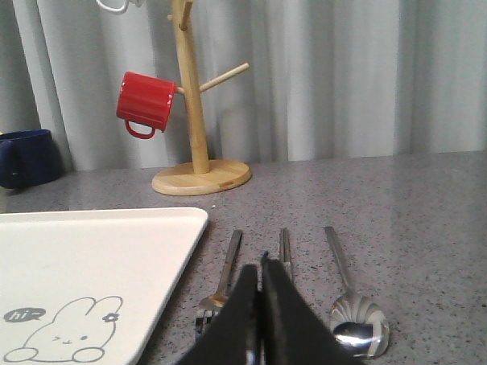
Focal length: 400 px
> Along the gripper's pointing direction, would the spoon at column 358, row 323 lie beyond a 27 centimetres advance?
nope
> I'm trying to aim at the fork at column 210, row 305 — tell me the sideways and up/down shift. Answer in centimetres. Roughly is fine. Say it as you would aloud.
left three centimetres, then down ten centimetres
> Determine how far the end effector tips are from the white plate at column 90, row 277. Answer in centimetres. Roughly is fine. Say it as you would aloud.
twenty-eight centimetres
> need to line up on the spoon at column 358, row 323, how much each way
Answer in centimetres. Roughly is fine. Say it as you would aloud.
right six centimetres, then down ten centimetres
